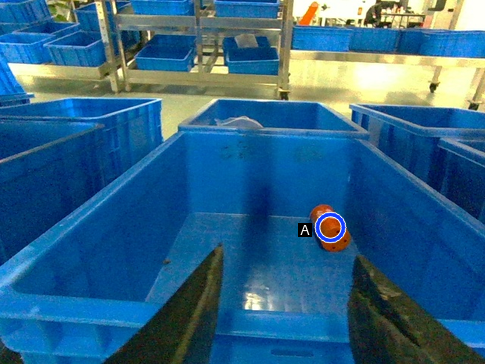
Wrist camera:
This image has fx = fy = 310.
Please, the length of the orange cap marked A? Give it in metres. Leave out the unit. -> 0.083
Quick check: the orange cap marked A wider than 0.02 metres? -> Yes
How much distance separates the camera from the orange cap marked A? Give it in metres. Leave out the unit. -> 0.458
